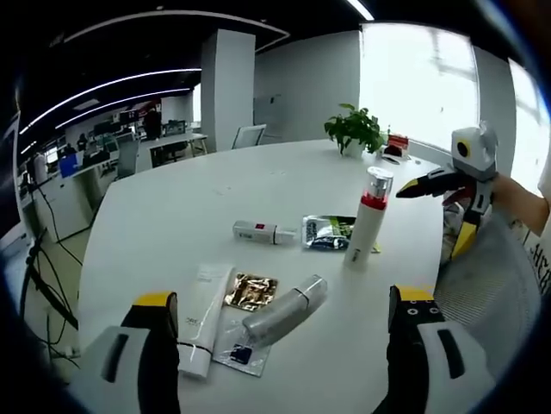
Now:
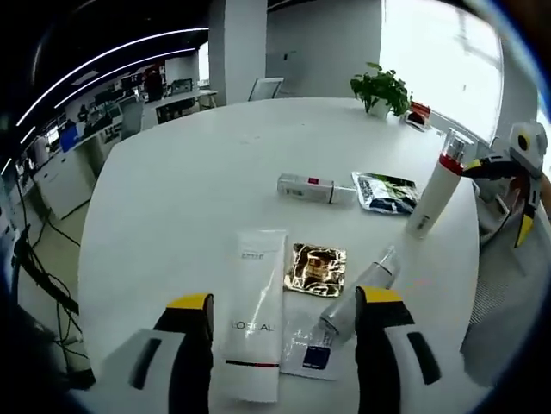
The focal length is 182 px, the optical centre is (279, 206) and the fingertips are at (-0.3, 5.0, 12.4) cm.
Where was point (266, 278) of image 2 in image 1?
[211, 295]
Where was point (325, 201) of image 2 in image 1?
[270, 242]
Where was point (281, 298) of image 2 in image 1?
[220, 310]
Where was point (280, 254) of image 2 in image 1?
[224, 279]
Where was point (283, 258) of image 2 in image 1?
[226, 282]
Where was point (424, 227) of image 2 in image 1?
[358, 259]
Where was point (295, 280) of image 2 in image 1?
[234, 299]
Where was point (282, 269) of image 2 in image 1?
[224, 290]
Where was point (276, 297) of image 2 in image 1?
[216, 308]
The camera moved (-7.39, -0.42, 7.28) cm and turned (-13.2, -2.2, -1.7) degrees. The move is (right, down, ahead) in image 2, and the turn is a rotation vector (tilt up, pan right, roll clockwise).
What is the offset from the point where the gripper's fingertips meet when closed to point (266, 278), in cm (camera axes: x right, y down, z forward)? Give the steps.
Match in image 1: (211, 295)
Lens distortion: too large to triangulate
Depth by eye ≈ 16.1 cm
Right of the camera ≈ -1.2 cm
Down from the camera ≈ 6.7 cm
From the fingertips = (right, down, depth) - fingertips = (-1.2, 6.7, 16.1) - (-0.3, 5.0, 12.4) = (-0.9, 1.7, 3.7) cm
Is that point where the fingertips would close? no
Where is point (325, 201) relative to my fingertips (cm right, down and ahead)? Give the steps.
Match in image 1: (270, 242)
Lens distortion: small
With the camera's turn undone = (270, 242) rotated by (13.2, 2.2, 1.7) degrees = (277, 199)
Parallax in x = 277 - 325 = -48 px
Pixels from centre = 277 - 279 = -2 px
Depth = (focal length * move right - pixels from centre * move ahead) / parallax = (182 * (-7.39) - (-2) * 7.28) / (-48) = (-1344.98 - (-14.56)) / (-48) = -1330.42 / (-48) = 27.7 cm
Right of the camera = (x - centre x) * depth / focal length = (325 - 279) * 27.7 / 182 = 7.0 cm
Down from the camera = (y - centre y) * depth / focal length = (201 - 206) * 27.7 / 182 = -0.8 cm
From the fingertips = (right, down, depth) - fingertips = (7.0, -0.8, 27.7) - (-0.3, 5.0, 12.4) = (7.3, -5.8, 15.3) cm
Is that point where the fingertips would close? no
